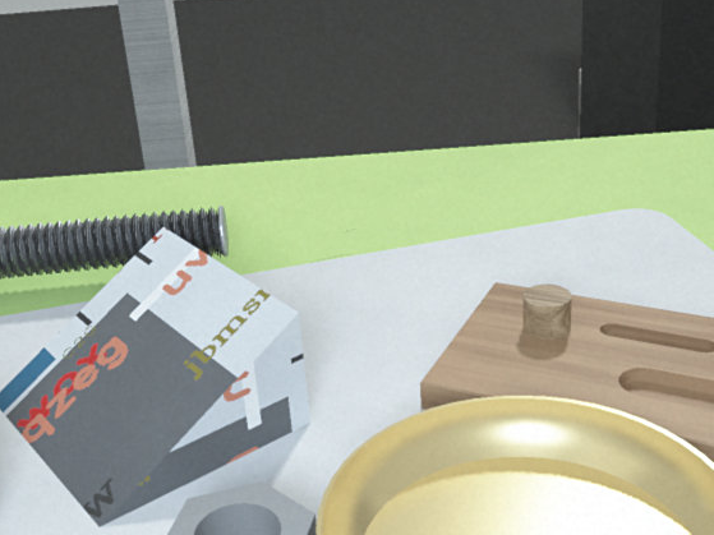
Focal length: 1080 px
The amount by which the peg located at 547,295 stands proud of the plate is 11 mm.
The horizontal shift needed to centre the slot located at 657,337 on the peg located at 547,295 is 32 mm.
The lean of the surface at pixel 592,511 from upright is 90 deg.
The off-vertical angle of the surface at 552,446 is 43 deg.
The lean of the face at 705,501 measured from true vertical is 31 deg.
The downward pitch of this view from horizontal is 27 deg.
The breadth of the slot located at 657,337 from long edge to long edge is 8 mm.
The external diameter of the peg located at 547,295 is 14 mm.
